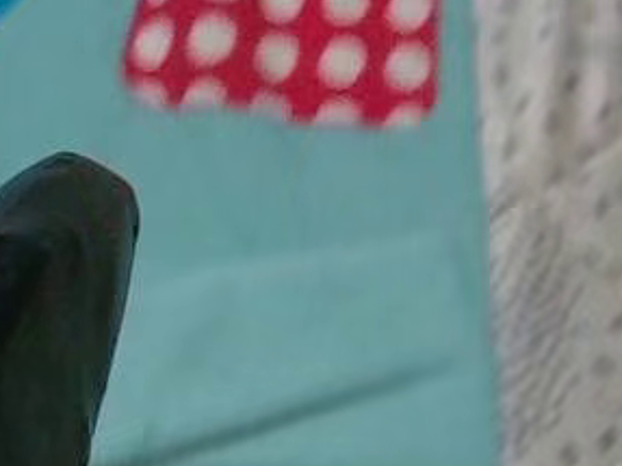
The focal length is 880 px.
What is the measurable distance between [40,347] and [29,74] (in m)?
0.31

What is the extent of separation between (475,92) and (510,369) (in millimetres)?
118

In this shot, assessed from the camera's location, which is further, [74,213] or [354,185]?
[354,185]

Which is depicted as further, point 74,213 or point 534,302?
point 534,302

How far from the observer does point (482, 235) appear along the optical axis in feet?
1.13

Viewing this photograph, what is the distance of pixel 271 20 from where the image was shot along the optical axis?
371mm

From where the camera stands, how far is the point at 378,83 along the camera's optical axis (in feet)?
1.20

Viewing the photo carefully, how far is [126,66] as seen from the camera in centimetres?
35.9

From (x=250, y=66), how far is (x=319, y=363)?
0.416 feet

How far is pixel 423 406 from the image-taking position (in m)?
0.31

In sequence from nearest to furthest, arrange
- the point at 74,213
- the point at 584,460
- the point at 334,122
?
the point at 74,213 → the point at 584,460 → the point at 334,122

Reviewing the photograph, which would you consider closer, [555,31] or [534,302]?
[534,302]

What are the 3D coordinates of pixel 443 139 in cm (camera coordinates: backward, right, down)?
(-35.8, 5.5, -3.8)

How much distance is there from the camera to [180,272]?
328 mm

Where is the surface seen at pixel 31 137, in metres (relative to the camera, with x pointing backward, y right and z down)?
(-0.348, -0.109, -0.038)

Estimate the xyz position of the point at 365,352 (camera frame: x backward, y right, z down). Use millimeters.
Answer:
(-320, 20, 43)

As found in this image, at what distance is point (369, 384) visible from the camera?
0.32 m

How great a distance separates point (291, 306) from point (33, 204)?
244mm

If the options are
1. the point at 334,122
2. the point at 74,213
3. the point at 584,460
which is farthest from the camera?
the point at 334,122

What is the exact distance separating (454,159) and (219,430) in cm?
14.0

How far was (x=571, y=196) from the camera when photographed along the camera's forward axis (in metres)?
0.35

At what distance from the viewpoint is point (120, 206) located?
0.10m

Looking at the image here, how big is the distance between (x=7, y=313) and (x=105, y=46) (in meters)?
0.31
